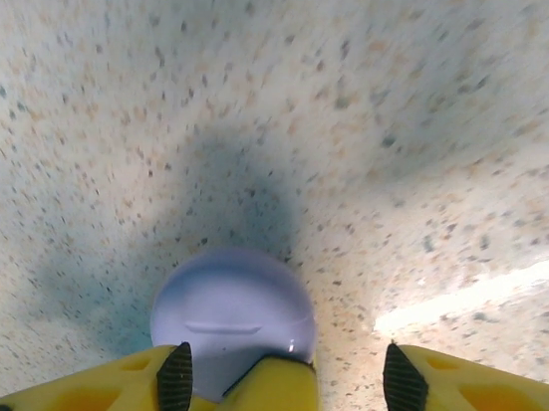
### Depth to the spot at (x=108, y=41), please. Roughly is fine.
13 cm.

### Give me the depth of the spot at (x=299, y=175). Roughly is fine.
13 cm.

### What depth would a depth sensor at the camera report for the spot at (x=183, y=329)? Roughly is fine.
11 cm.

